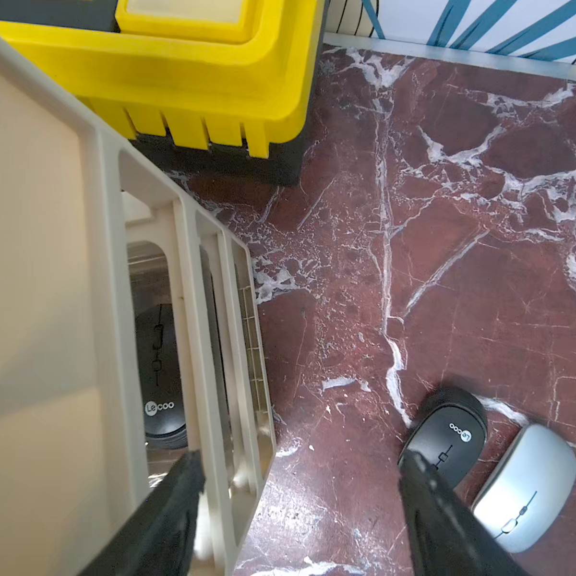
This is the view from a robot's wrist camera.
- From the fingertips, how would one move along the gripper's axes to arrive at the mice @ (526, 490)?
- 20.4 cm to the right, 19.9 cm down and 12.3 cm forward to get there.
